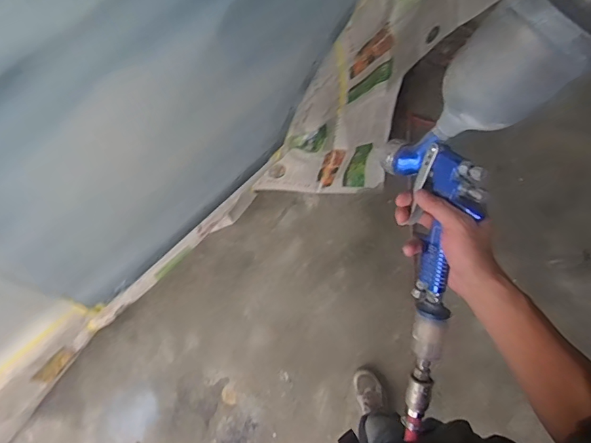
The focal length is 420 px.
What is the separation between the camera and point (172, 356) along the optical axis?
149.0 cm

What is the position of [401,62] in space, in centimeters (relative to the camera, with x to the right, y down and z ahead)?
(35.7, -54.4, 147.1)

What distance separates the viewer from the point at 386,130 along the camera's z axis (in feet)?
5.448

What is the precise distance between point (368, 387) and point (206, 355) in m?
0.566

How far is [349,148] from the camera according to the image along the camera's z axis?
161.6 centimetres

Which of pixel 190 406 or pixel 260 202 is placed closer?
pixel 190 406

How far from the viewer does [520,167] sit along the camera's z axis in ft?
5.714

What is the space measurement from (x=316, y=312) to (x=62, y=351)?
823 mm

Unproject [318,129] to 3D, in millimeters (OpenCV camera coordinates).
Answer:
(71, -293, 1363)

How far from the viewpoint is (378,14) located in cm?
120.6

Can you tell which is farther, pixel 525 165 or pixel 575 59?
pixel 525 165

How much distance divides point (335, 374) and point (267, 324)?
29.1cm

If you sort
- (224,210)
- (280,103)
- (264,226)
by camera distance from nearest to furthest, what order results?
(280,103)
(224,210)
(264,226)

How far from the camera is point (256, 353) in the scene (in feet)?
4.867

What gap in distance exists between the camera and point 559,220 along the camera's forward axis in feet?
5.738

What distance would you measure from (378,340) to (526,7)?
1.328m

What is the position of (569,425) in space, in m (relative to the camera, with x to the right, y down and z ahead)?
(0.253, 0.189, 0.407)

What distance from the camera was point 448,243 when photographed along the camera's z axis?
1.460ft

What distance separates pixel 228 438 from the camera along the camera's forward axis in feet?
4.555

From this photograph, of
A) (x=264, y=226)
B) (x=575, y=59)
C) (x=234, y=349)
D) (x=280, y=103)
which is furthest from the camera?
(x=264, y=226)

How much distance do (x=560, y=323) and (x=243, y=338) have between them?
1.129 meters

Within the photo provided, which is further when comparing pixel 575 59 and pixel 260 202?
pixel 260 202

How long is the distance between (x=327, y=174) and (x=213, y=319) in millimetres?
706
